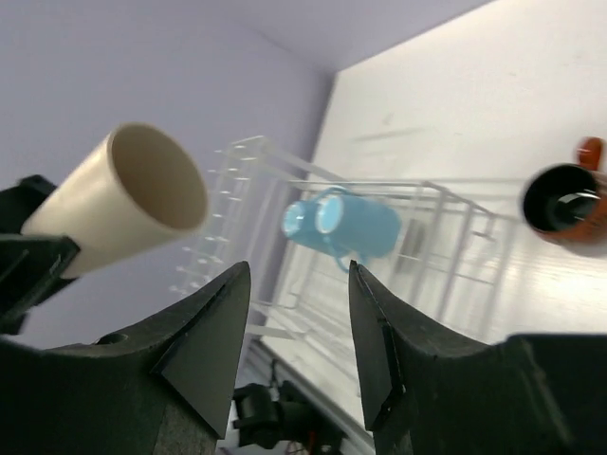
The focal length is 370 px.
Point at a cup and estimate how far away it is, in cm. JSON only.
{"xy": [120, 218], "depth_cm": 24.1}
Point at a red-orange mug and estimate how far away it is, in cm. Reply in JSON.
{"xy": [565, 196], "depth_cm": 39.6}
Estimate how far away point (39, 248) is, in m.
0.26
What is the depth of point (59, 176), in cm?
70.5
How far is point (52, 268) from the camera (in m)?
0.27
